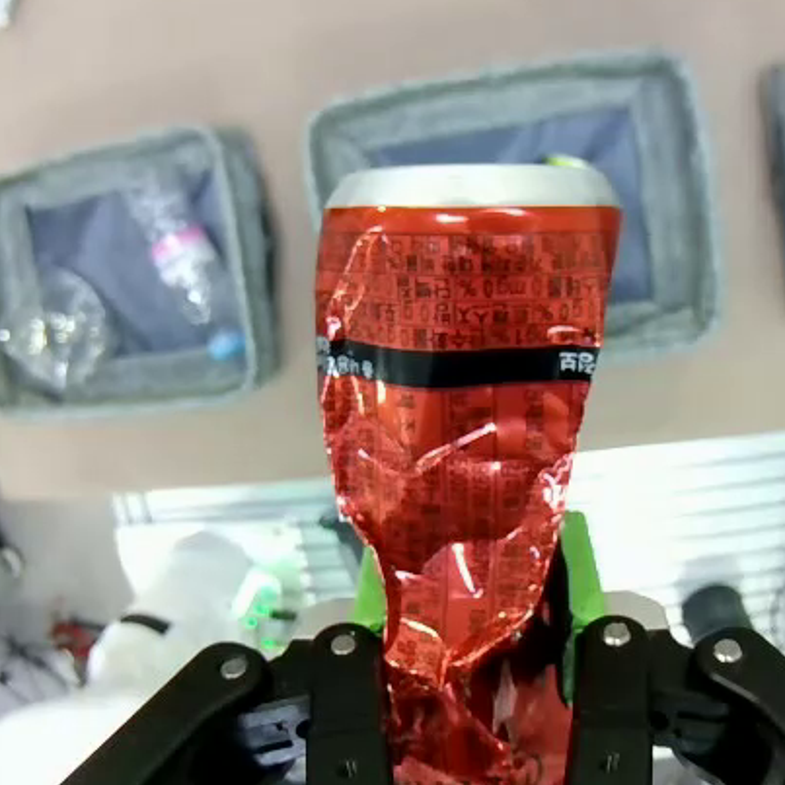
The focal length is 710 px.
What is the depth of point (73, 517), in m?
1.708
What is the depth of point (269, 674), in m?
0.100
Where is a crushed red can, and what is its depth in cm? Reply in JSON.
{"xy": [462, 273], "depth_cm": 9.7}
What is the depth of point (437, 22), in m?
0.534
